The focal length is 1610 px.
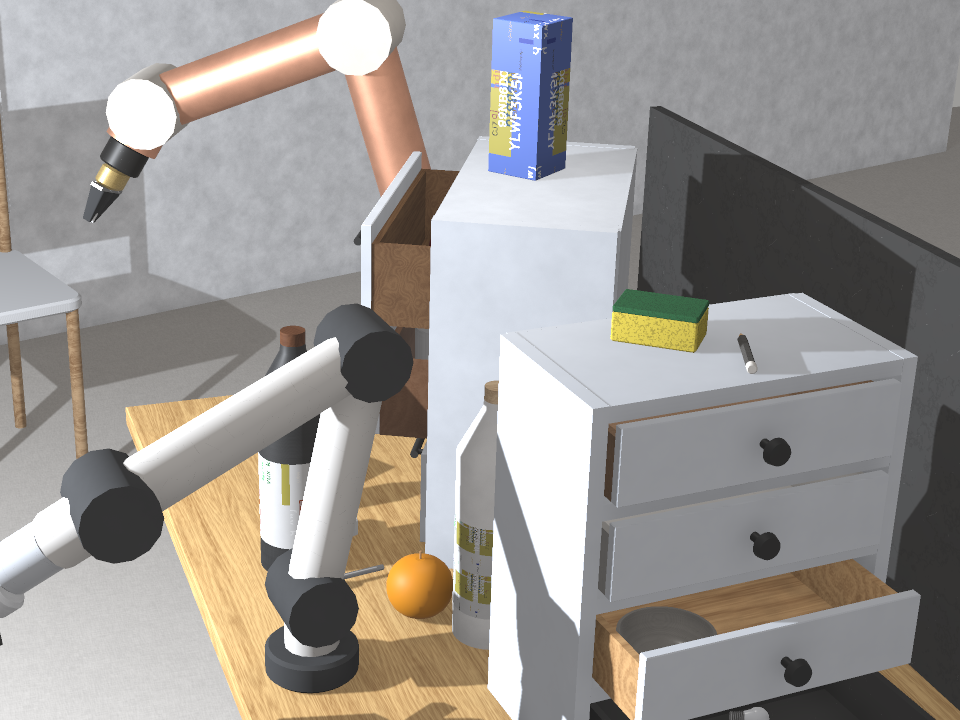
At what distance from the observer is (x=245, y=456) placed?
157.7cm

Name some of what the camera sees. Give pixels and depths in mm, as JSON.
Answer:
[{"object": "pencil", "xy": [747, 354], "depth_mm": 1557}]

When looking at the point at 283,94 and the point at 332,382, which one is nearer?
the point at 332,382

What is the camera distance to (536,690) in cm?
164.9

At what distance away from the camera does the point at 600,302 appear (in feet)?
6.09

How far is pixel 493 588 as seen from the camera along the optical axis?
1719 millimetres

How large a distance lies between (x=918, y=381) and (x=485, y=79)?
3.43 meters

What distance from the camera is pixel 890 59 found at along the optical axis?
252.68 inches

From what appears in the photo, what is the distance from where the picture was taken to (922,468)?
1979 millimetres

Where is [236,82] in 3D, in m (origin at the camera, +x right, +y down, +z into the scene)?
(-0.360, -0.411, 2.377)

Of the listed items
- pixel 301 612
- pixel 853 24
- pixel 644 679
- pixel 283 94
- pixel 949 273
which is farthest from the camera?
pixel 853 24

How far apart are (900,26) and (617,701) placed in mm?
5349

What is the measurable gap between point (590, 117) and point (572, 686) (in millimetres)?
4161

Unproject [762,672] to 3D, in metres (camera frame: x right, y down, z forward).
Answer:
(0.271, 0.300, 1.542)

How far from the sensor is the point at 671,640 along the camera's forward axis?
1.64 meters

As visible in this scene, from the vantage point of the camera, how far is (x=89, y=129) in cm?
445.1

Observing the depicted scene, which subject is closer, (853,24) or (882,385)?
(882,385)

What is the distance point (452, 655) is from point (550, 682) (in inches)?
9.46
